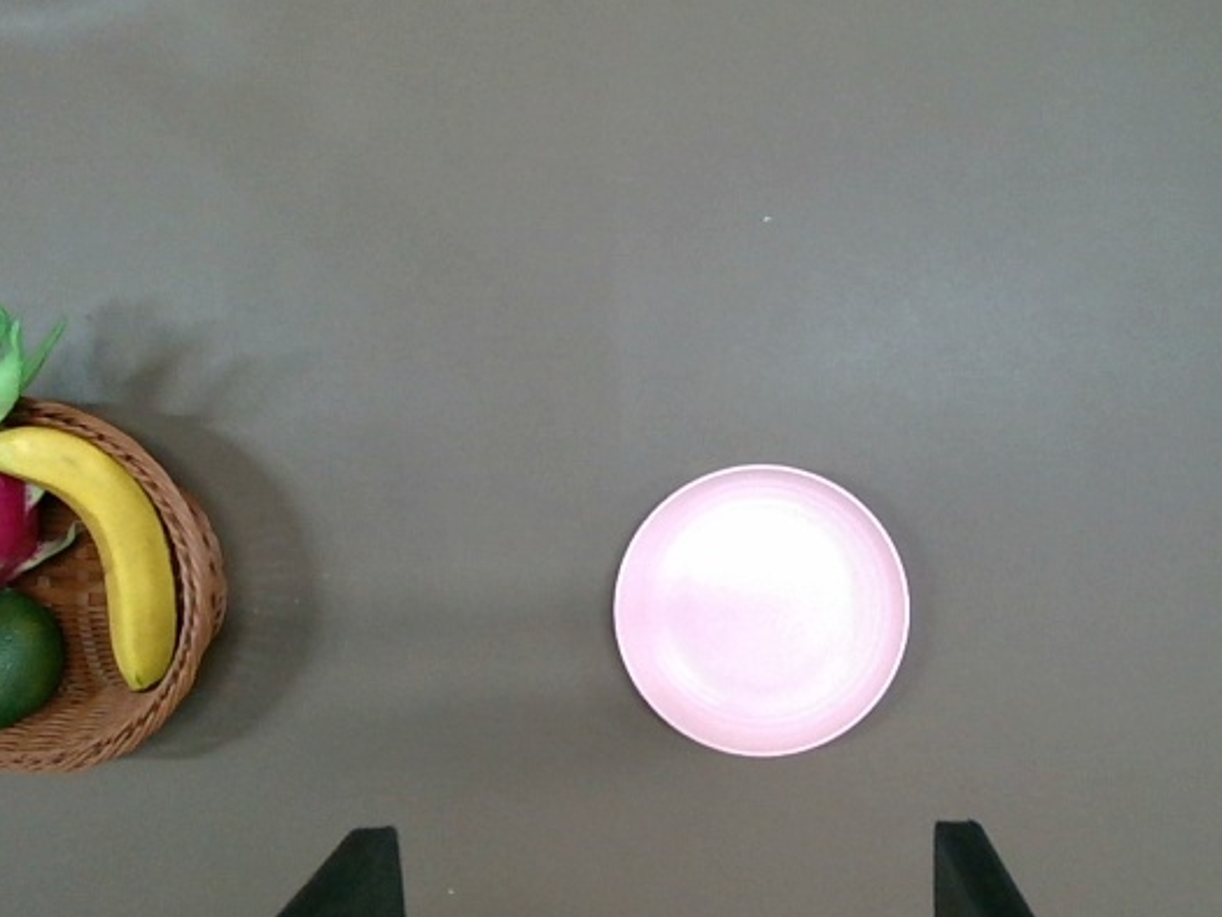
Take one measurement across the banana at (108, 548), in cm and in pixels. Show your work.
Real size ≈ 16.1 cm
Opposite edges: (25, 427), (173, 642)
Size in pixels = √((173 - 25)² + (642 - 427)²) = 261 px
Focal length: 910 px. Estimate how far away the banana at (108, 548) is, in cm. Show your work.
Depth = focal length × real size / size in pixels = 910 × 16.1 / 261 = 56.1 cm
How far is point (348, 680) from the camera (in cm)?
64.7
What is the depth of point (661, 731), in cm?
63.8
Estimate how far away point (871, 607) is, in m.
0.612
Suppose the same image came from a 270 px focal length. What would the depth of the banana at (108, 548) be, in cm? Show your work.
Depth = focal length × real size / size in pixels = 270 × 16.1 / 261 = 16.7 cm
